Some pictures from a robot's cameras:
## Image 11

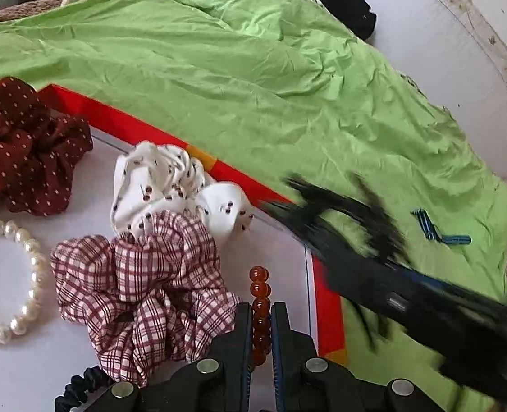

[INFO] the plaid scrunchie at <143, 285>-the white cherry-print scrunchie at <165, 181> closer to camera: plaid scrunchie
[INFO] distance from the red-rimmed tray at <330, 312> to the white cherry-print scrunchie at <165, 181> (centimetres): 14
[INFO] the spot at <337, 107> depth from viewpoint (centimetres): 50
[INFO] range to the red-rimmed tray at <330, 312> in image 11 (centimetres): 19
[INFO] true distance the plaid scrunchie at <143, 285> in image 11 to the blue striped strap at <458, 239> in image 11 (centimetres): 64
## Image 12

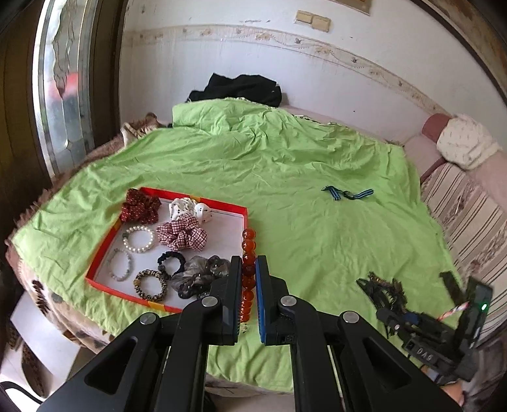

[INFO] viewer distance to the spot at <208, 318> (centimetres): 7
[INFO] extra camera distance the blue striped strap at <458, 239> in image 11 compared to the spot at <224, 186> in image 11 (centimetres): 33
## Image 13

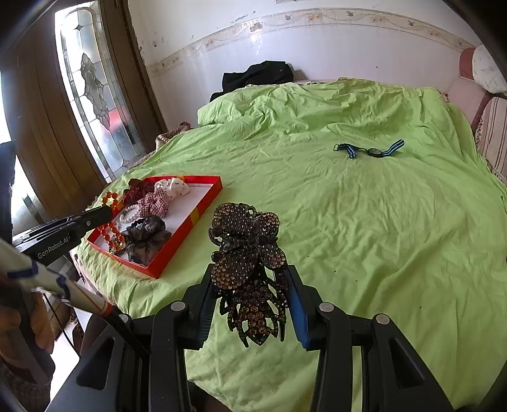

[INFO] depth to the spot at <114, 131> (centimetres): 90
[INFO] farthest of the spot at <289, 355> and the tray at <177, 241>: tray at <177, 241>
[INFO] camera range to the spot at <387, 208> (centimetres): 29
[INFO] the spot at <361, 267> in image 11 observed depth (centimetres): 11
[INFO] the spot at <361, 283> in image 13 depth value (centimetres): 21
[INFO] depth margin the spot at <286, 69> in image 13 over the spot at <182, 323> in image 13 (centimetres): 60
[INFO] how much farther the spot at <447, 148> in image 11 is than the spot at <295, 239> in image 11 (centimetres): 29
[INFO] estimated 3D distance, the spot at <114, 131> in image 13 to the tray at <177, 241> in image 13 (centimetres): 110
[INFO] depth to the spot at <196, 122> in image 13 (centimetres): 120
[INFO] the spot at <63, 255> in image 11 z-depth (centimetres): 9
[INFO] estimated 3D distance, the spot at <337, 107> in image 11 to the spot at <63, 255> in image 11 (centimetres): 52
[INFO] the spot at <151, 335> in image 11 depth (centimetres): 10
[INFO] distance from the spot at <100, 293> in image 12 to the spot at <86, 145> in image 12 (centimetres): 100
